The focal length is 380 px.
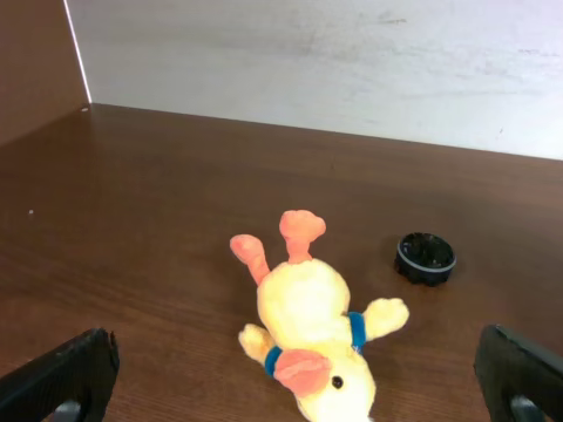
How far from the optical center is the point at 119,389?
26.1cm

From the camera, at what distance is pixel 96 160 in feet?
1.760

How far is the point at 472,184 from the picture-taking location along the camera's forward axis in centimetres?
48.8

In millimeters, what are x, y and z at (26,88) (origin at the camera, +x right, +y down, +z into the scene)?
(-393, -189, 602)

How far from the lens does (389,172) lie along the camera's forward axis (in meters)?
0.510

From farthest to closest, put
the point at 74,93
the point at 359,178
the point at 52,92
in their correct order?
the point at 74,93 → the point at 52,92 → the point at 359,178

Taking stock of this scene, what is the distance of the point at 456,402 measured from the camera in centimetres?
25.0

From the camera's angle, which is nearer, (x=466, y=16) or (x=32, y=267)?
(x=32, y=267)

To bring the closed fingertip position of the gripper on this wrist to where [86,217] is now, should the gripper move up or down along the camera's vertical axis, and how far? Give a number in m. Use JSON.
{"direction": "up", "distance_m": 0.027}

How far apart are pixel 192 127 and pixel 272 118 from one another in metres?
0.132

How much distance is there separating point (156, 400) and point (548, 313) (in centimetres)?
31.8

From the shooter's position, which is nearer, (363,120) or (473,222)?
(473,222)

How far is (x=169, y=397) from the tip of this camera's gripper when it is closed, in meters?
0.201

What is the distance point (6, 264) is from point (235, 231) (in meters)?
0.214

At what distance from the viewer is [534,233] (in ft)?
1.317

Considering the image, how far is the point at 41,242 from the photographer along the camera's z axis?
39.1cm

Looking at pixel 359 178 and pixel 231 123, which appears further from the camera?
pixel 231 123

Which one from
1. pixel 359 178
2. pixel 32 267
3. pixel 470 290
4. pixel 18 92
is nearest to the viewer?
pixel 470 290

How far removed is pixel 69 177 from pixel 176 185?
0.462ft

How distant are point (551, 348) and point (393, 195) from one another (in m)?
0.233

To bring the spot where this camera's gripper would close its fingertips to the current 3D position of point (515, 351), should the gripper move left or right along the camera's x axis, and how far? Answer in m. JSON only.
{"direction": "right", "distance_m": 0.046}

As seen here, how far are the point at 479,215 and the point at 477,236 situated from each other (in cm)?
4.2

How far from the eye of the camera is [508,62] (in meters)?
0.503

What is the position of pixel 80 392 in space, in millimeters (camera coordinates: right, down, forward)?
(-43, 39, 83)

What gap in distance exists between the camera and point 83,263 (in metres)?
0.366

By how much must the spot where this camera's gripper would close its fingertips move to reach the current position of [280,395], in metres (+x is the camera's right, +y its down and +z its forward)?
(-0.004, 0.091, 0.162)

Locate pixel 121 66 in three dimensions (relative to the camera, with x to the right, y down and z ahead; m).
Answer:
(-0.276, -0.250, 0.669)
